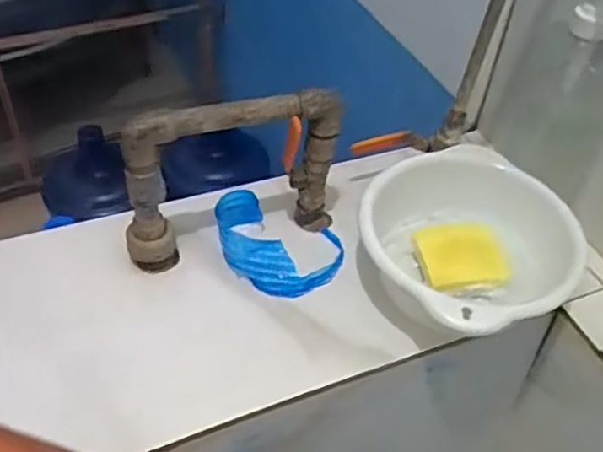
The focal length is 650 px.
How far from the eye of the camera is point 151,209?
590mm

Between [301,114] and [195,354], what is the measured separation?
0.781 feet

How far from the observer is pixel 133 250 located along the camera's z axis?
61.9cm

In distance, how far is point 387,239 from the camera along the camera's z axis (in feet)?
2.173

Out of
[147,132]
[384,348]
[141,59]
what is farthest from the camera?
[141,59]

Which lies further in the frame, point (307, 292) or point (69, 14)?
point (69, 14)

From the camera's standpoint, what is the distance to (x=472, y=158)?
0.642 m

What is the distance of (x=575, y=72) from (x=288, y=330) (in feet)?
1.178

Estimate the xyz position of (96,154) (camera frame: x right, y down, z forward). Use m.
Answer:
(-0.413, -0.144, 1.322)

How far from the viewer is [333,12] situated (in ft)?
4.586

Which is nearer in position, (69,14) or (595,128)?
(595,128)

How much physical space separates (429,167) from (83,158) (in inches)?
35.32

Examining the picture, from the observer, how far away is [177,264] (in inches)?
25.12

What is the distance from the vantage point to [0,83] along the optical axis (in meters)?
1.609

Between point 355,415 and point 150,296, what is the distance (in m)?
0.223

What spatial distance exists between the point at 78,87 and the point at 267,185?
1528 millimetres

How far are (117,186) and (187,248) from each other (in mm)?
725

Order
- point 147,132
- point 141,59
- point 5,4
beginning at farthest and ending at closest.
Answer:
point 141,59 > point 5,4 > point 147,132

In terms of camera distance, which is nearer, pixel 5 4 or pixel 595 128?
pixel 595 128

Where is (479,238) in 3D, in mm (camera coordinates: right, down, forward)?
(168, 12, 613)

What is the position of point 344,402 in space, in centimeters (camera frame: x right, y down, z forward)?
(3.8, 15.7, 57.7)

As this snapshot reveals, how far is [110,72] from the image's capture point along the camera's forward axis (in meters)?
2.059

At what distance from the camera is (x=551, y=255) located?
0.586 meters
